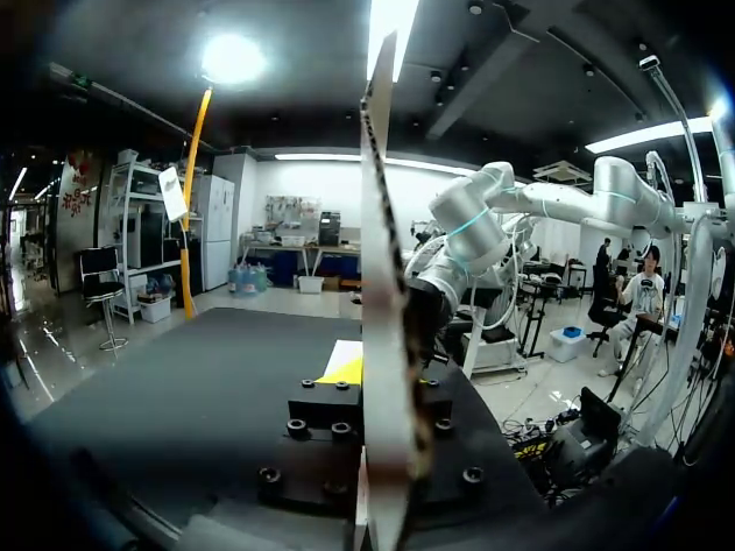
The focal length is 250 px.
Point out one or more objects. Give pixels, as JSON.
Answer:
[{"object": "cardboard sheet", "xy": [388, 289]}]

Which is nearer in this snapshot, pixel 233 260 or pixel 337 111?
pixel 337 111

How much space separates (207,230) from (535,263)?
20.688 feet

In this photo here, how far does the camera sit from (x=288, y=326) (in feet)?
1.990

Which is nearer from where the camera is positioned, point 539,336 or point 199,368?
point 199,368

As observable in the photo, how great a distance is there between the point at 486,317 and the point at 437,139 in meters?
3.740

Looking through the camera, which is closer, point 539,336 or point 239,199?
point 539,336

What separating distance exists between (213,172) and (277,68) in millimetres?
2816

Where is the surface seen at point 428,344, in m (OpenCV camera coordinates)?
(0.082, 0.094, 0.320)

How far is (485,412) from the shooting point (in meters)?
0.298

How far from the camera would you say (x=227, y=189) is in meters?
3.864

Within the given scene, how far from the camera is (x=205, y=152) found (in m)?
3.907

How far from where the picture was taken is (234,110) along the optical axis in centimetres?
324.4

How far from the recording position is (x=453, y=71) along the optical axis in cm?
224.4

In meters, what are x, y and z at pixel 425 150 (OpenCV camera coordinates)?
(1.157, -2.487, 4.372)

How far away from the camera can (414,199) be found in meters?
4.916

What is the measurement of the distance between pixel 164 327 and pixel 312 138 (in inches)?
167.94

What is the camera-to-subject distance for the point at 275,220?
15.845 ft
